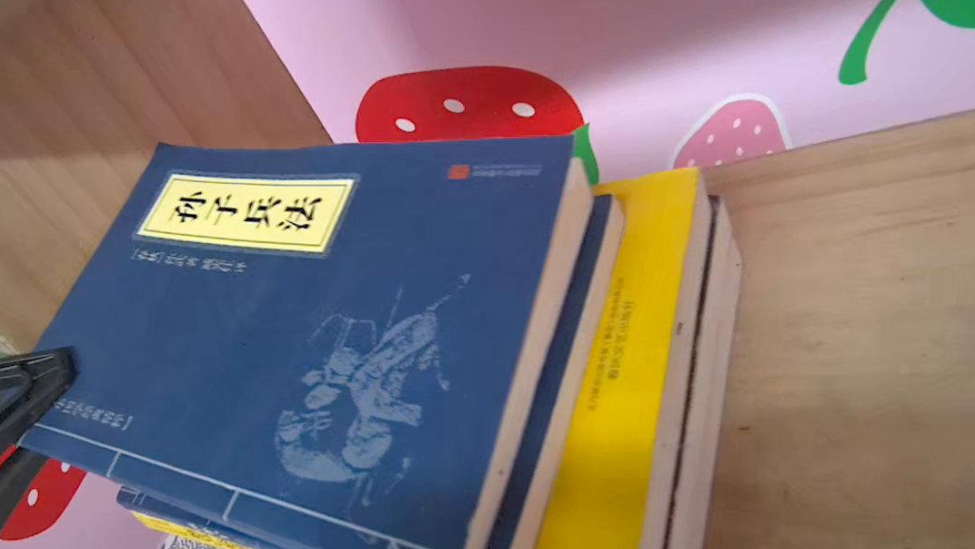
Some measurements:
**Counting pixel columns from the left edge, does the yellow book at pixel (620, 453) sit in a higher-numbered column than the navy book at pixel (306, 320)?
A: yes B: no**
A

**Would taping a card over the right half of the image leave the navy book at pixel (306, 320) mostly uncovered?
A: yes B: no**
A

